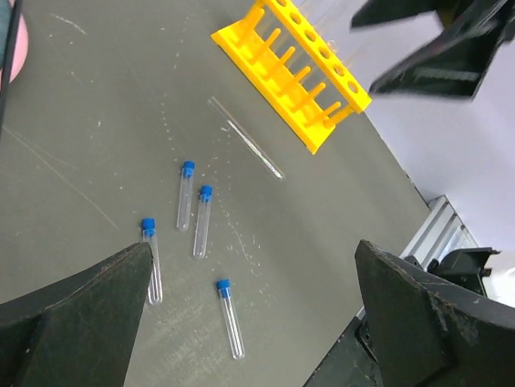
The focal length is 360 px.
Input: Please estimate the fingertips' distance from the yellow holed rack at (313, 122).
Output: approx. 0.444 m
